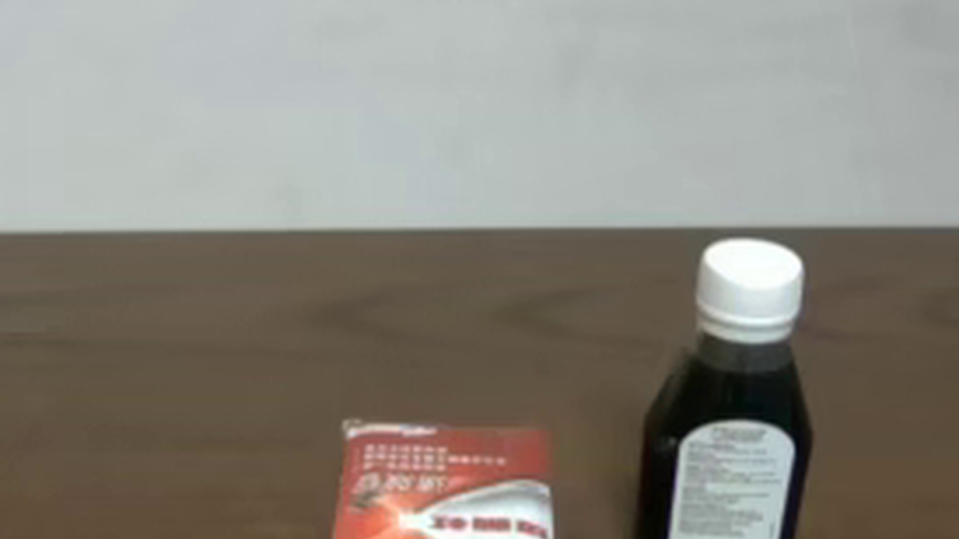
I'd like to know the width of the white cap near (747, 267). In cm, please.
2.9 cm, roughly.

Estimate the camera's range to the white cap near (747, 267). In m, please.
I'd estimate 0.327 m.

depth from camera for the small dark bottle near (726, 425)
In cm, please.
Estimated at 34.1 cm.

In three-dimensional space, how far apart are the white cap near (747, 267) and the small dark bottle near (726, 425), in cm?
About 4.8 cm.

